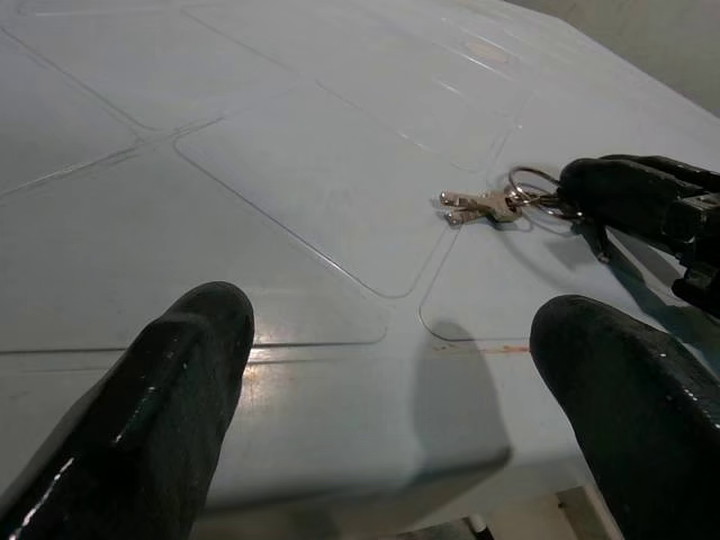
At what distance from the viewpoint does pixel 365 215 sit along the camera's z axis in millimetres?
172

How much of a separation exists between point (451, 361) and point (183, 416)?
0.082 meters

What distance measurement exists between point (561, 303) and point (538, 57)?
506 mm

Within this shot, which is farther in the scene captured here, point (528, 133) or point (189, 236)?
point (528, 133)

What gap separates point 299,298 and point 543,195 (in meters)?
0.154

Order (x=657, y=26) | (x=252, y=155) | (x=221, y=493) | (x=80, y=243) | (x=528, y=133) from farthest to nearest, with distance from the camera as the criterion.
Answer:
(x=657, y=26)
(x=528, y=133)
(x=252, y=155)
(x=80, y=243)
(x=221, y=493)

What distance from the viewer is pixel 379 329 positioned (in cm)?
13.1

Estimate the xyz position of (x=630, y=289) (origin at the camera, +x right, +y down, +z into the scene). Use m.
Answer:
(0.112, 0.009, 0.191)

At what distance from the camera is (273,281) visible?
13.3cm

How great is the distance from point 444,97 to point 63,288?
26.7 cm

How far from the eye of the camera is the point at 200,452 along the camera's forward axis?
7.4 centimetres

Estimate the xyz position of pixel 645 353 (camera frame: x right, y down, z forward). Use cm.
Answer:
(4.3, 1.3, 6.9)

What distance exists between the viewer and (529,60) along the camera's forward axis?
483 millimetres

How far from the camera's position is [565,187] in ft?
0.737

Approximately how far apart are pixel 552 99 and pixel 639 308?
271 millimetres

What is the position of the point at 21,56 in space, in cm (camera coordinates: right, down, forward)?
(-14.2, -8.8, 18.7)

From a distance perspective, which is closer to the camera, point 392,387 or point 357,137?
point 392,387

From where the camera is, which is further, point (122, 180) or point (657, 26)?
point (657, 26)

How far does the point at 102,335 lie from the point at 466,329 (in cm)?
10.0

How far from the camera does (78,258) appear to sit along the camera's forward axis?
11.8 centimetres

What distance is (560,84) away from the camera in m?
0.440

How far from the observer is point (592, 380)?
81mm

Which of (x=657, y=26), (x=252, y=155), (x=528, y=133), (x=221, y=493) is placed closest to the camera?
(x=221, y=493)
